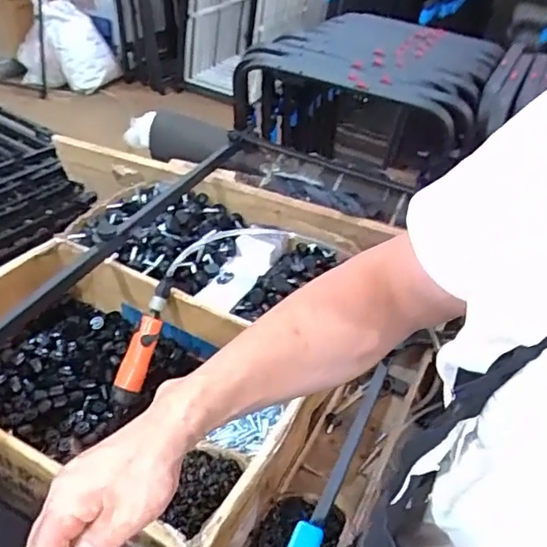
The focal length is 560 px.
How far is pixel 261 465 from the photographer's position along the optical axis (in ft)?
2.264

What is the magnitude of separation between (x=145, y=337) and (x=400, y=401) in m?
0.493

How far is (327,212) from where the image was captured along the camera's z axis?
1.125m

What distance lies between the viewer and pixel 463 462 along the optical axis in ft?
1.137

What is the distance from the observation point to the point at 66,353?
3.008 feet

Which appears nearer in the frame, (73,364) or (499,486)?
(499,486)

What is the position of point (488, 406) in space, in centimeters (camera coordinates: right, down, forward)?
(12.8, 7.9, 33.6)

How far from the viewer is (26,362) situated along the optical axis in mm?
895

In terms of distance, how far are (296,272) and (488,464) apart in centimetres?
74.3

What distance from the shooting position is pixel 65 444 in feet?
2.760

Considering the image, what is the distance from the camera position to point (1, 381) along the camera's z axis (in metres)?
0.877

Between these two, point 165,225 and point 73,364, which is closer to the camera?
point 73,364

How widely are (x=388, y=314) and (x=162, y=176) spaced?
826mm

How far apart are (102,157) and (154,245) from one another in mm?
333

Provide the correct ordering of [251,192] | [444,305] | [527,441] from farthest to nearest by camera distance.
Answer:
[251,192] > [444,305] > [527,441]

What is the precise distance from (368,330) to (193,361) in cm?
50.9

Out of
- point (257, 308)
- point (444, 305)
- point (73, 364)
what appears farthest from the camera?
point (257, 308)

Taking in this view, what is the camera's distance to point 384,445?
95.0 centimetres

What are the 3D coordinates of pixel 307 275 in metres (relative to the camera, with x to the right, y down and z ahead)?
(0.065, 0.004, 1.066)

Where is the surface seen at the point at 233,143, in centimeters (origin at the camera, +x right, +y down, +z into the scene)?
(-8.5, -27.8, 121.2)

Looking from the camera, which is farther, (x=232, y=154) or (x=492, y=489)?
(x=232, y=154)

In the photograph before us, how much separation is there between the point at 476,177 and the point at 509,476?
21.1 centimetres

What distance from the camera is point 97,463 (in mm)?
407
